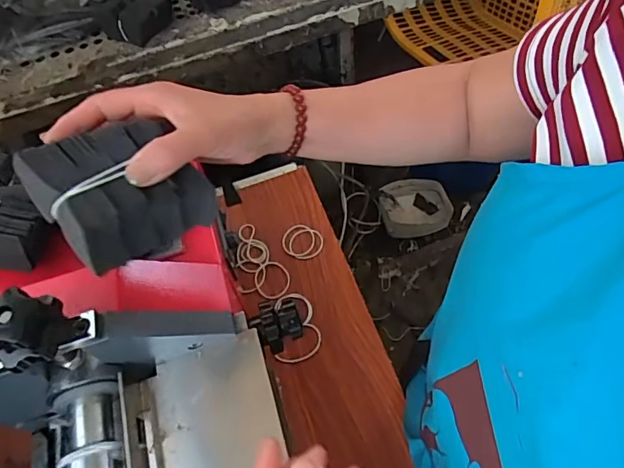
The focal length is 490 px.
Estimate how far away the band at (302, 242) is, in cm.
68.7
